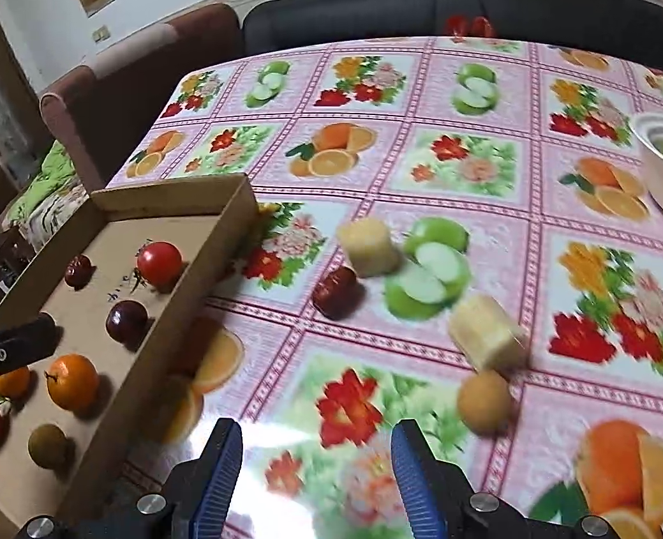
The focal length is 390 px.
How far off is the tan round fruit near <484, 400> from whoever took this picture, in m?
Around 0.149 m
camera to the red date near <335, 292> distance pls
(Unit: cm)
Around 21.9 cm
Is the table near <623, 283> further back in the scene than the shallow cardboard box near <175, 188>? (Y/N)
N
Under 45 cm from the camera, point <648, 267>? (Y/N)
Y
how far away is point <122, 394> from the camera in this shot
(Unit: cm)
Around 17.1 cm
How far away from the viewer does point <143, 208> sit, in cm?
Around 34.7 cm
